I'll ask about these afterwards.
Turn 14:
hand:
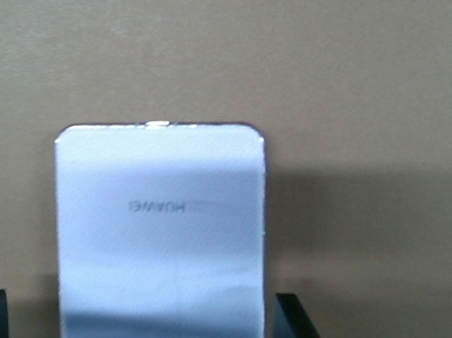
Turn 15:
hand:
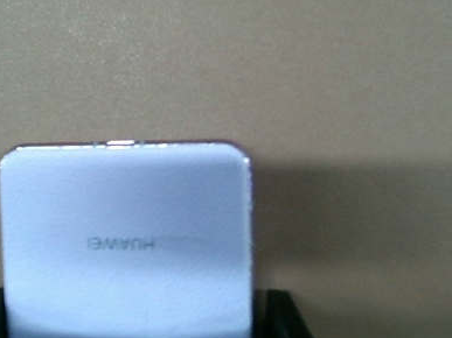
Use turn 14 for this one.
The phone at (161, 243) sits 158 millimetres from the camera.
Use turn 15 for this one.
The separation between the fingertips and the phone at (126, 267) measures 41 millimetres.
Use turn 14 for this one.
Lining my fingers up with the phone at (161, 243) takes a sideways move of 6 millimetres right.
